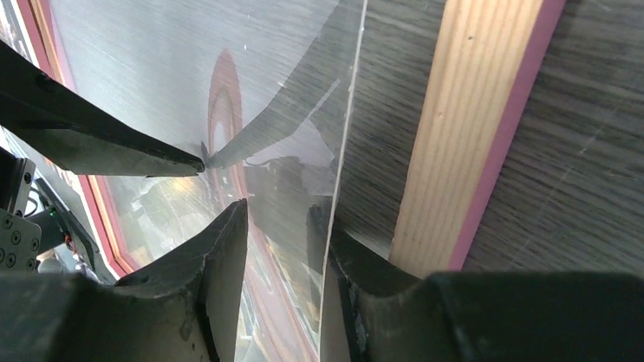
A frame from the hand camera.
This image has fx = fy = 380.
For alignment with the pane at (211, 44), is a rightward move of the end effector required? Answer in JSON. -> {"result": false}
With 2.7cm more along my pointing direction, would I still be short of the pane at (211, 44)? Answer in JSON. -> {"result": true}
